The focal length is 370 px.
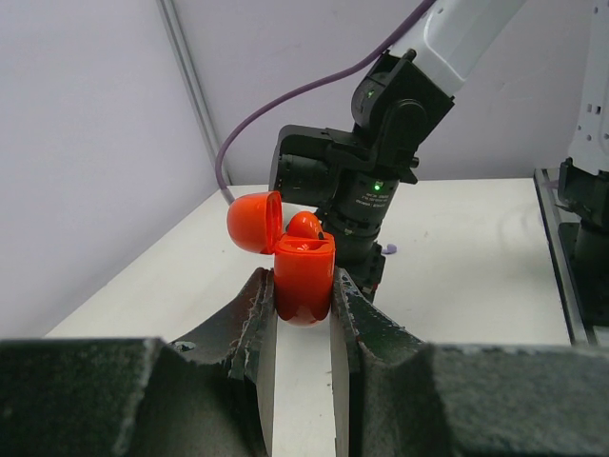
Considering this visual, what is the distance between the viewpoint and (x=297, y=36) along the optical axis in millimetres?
750

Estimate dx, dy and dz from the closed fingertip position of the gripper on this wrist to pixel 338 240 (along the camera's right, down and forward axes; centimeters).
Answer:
(3.3, -1.0, 22.3)

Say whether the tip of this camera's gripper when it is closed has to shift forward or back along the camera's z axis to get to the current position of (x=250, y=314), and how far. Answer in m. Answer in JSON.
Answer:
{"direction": "back", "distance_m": 0.054}

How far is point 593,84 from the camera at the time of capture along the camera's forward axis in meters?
0.35

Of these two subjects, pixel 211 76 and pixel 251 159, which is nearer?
pixel 211 76

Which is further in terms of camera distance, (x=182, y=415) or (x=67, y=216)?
(x=67, y=216)

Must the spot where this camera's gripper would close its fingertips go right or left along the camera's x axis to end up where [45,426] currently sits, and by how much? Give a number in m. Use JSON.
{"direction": "left", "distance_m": 0.021}

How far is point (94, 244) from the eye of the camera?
675 mm

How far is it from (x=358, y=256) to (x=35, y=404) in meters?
0.36

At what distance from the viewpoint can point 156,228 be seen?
806mm

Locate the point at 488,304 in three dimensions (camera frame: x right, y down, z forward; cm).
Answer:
(22.3, 8.7, 45.1)

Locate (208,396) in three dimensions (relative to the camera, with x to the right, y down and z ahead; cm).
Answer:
(-1.3, 2.3, 5.1)

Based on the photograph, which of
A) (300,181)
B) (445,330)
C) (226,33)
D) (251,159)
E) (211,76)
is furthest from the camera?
(251,159)

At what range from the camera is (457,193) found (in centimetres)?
69.4

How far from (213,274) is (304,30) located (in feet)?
1.67

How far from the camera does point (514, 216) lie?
0.59 m

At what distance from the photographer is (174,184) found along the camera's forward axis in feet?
2.80

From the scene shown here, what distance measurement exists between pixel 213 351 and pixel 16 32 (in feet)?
2.32

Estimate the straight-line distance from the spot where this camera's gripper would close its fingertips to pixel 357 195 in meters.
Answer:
0.20

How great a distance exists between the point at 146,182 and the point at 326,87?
42.7 centimetres

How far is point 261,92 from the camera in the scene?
842 mm

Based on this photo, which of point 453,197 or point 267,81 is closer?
point 453,197

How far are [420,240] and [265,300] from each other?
1.711ft

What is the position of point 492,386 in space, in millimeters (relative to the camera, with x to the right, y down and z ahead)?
(16, 13, 32)

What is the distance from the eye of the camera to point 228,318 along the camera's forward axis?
92 millimetres

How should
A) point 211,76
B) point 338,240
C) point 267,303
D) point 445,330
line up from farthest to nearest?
point 211,76, point 445,330, point 338,240, point 267,303

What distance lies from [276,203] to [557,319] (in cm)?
41.3
